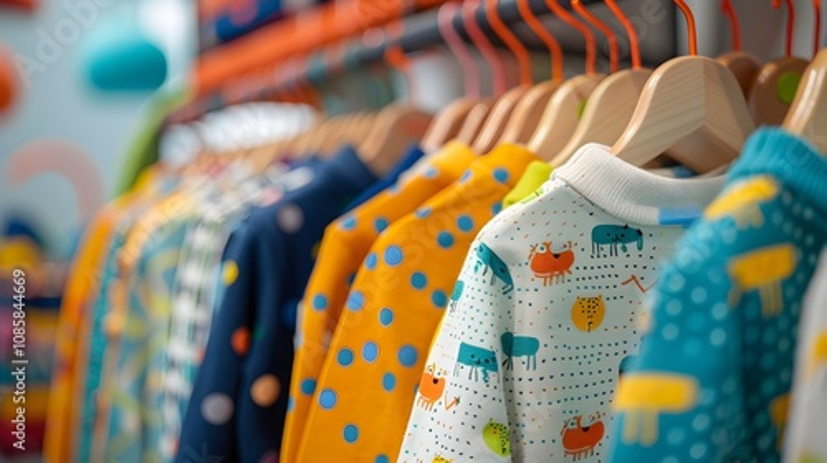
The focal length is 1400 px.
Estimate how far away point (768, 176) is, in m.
0.90
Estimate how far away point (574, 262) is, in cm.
106.4
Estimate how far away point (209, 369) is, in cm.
128.1
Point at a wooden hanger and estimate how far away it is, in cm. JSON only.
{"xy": [392, 136], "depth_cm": 141.6}
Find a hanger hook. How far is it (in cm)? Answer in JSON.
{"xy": [399, 55], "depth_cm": 148.3}
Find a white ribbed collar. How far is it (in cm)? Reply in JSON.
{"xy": [635, 189], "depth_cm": 105.1}
